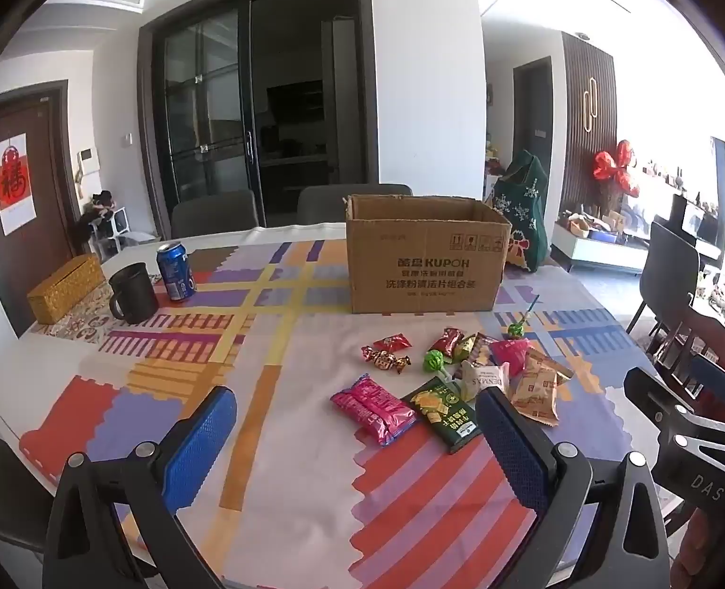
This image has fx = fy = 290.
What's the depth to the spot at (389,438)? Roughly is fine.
25 cm.

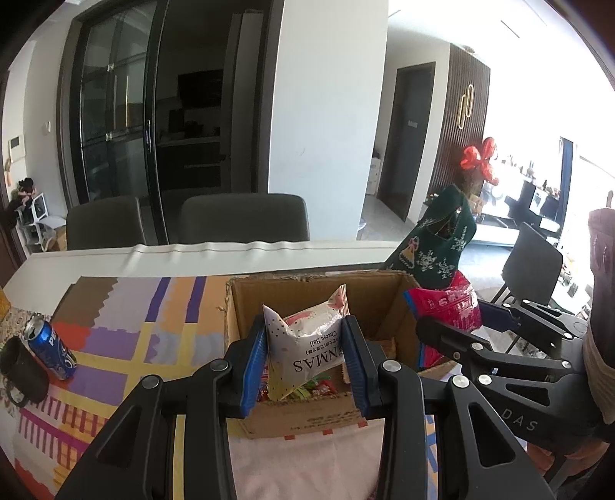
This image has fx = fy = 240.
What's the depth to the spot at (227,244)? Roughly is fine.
60 cm.

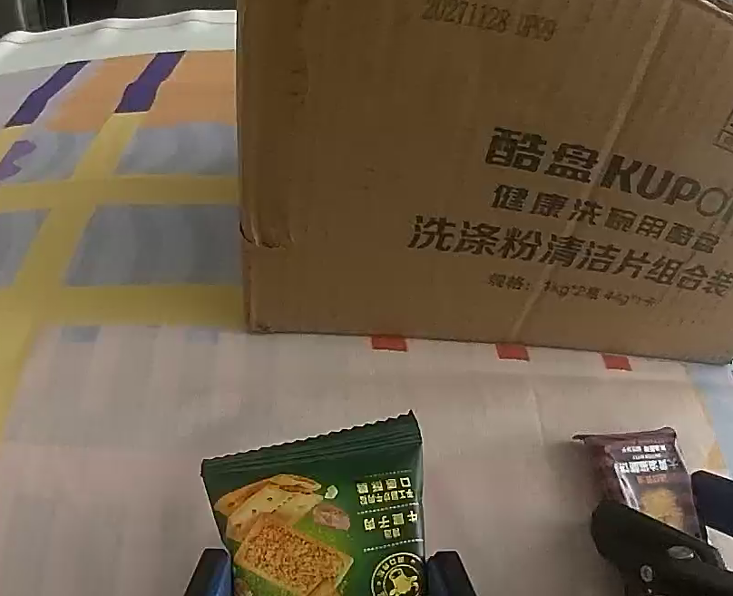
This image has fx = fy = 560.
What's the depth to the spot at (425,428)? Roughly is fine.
18 cm.

